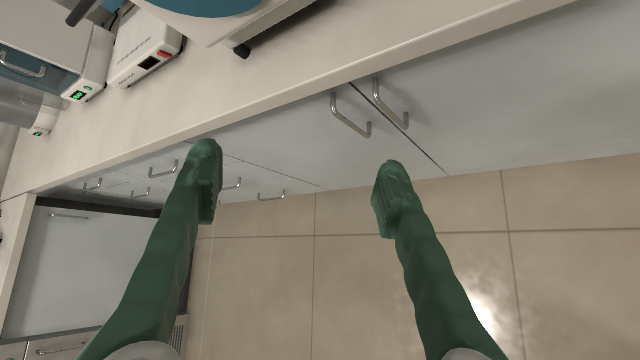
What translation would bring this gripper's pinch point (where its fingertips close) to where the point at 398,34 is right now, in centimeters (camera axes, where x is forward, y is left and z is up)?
(17.6, -10.4, 17.0)

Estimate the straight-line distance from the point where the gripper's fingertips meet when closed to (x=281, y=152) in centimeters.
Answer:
67.3

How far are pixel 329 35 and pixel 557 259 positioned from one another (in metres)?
0.96

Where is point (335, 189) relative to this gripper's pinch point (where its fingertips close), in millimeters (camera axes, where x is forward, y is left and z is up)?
(1119, -79, -44)

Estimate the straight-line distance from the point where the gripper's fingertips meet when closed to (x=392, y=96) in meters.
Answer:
0.41

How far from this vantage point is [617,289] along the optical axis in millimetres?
814

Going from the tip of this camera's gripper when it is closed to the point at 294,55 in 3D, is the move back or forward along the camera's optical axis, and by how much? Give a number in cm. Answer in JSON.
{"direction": "forward", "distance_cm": 27.7}

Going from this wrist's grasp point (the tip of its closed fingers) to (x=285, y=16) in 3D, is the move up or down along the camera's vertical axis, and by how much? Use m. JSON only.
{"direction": "up", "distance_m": 0.242}

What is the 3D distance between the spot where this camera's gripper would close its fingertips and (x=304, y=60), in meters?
0.31

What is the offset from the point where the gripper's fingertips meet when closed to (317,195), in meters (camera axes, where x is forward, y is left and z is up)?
(1.302, 0.001, -0.079)

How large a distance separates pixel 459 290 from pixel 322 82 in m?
0.37

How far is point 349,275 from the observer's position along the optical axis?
1286 millimetres

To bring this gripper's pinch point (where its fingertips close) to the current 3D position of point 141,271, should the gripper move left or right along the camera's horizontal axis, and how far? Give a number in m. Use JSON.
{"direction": "left", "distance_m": 0.040}

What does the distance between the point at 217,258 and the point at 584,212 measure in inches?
68.39

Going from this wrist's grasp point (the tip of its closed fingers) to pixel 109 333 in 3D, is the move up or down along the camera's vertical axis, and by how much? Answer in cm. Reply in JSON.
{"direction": "down", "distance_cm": 3.8}

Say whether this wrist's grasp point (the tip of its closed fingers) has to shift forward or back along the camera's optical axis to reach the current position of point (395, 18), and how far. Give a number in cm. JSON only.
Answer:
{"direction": "forward", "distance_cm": 18.3}

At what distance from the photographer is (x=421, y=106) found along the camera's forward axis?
56.5 cm

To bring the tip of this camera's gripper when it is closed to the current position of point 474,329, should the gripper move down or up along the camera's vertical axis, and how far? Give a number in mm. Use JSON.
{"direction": "down", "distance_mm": 46}

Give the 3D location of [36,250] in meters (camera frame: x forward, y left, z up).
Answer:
(1.318, 1.254, -0.312)

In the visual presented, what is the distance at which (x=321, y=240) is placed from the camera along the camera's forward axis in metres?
1.41
